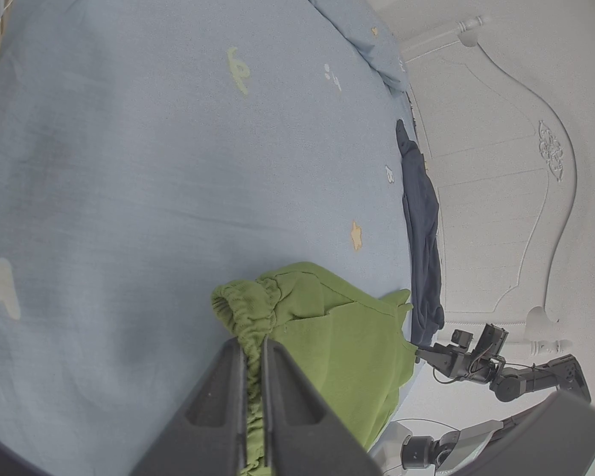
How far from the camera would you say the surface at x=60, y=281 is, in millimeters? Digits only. 64
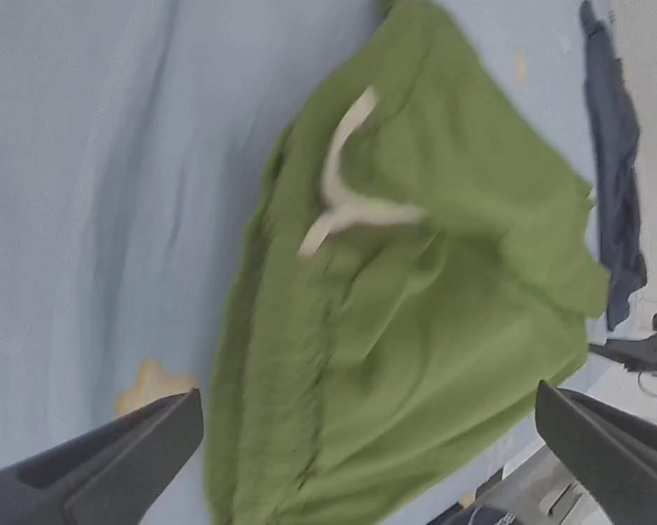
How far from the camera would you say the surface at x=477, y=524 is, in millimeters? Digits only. 277
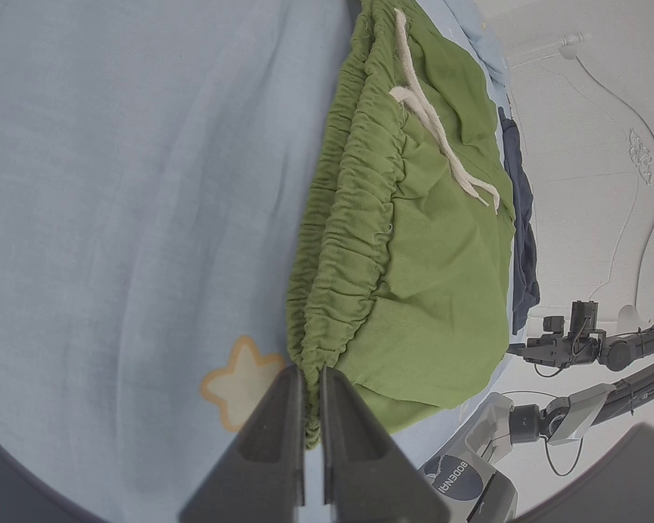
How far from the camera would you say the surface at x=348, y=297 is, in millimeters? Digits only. 91
